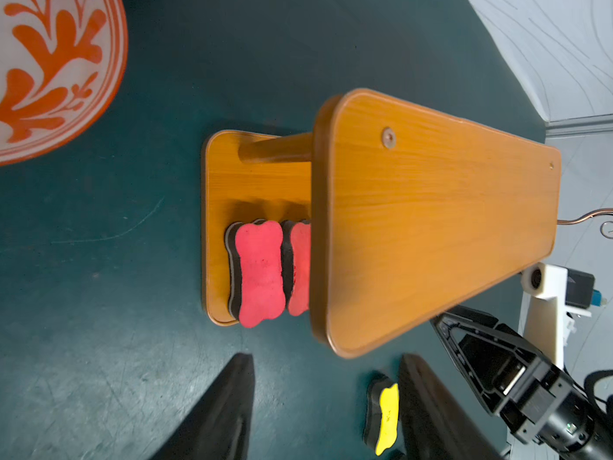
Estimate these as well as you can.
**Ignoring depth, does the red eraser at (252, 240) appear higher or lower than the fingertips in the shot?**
higher

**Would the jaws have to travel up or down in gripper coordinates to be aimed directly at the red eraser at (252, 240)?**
down

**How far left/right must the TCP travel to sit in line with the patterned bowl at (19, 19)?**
left: 14.4 cm

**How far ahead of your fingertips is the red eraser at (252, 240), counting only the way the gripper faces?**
11.4 cm

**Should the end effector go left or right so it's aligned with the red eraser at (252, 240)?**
left

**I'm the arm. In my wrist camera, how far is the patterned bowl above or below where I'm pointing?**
up: 9.9 cm

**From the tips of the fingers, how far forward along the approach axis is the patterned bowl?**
9.6 cm

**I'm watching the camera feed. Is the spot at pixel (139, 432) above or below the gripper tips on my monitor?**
below

